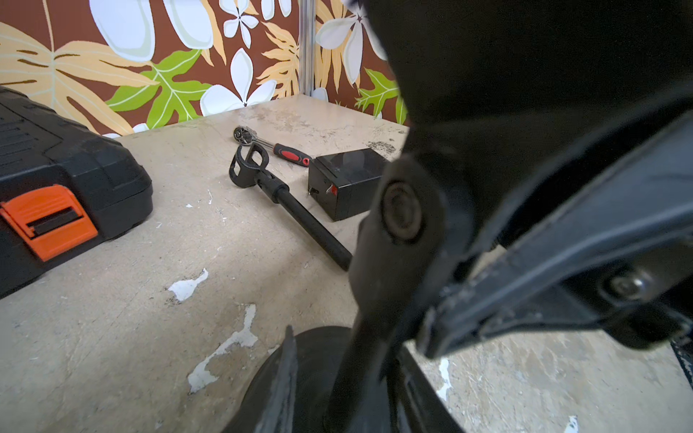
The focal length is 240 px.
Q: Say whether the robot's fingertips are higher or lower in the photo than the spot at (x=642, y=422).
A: Higher.
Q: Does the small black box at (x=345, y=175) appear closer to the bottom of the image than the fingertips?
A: No.
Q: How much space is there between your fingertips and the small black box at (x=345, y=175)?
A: 20.7 centimetres.
